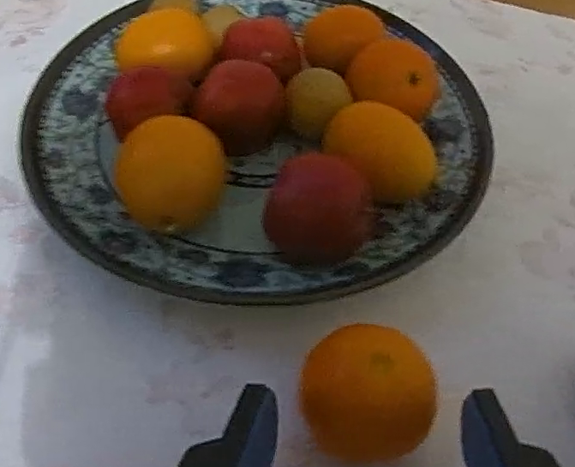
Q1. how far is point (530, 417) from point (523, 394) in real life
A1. 0.8 cm

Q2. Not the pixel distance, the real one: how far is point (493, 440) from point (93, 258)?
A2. 11.0 cm

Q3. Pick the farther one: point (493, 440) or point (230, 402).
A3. point (230, 402)

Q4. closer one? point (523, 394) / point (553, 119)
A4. point (523, 394)

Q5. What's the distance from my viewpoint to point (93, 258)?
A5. 14.0 cm

